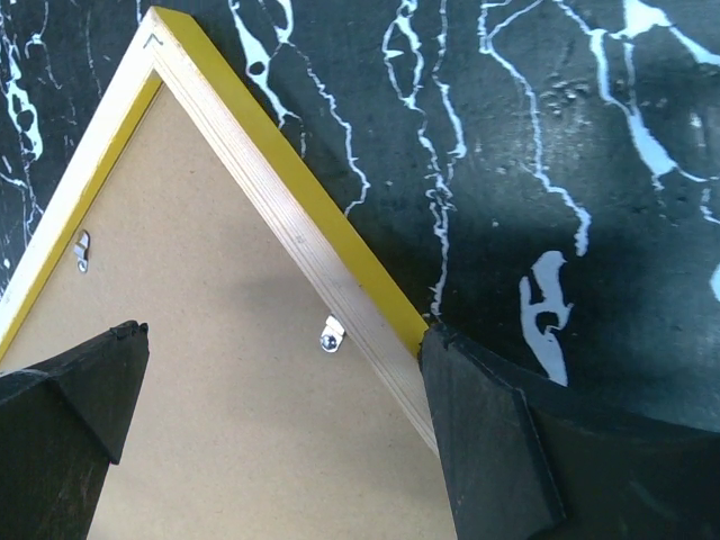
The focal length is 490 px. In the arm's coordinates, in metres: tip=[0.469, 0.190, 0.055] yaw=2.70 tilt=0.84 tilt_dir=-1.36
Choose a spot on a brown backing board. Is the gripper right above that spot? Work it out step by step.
Brown backing board: pixel (276, 452)
Where the gripper would land: (331, 307)
Gap right in the image ~ -0.029 m
Gap up in the image ~ -0.070 m
Image right, in the arm's axes = (cos(yaw), sin(yaw)) = (cos(2.70), sin(2.70)) = (-0.904, 0.427)
Image up, in the arm's axes = (-sin(yaw), cos(yaw)) = (-0.427, -0.904)
Move = gap right * image right + gap up * image up = -0.029 * (-0.904, 0.427) + (-0.070) * (-0.427, -0.904) = (0.056, 0.051) m
New position = tip + move = (0.469, 0.190) + (0.056, 0.051) = (0.525, 0.241) m
Length of the move = sqrt(0.056**2 + 0.051**2) = 0.076 m
Lined up (within 0.02 m)? 0.076 >= 0.02, so no
